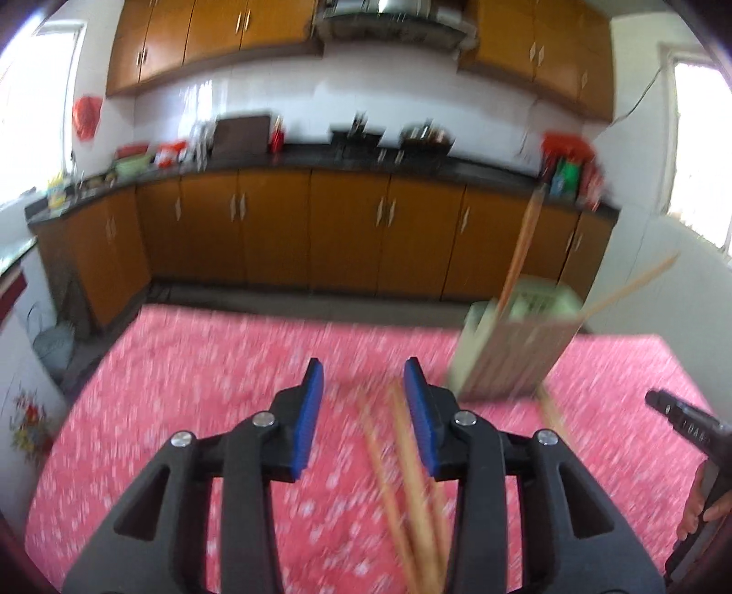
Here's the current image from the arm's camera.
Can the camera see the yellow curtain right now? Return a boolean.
False

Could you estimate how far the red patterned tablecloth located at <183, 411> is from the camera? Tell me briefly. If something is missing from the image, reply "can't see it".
The camera is 238 mm from the red patterned tablecloth located at <183, 411>.

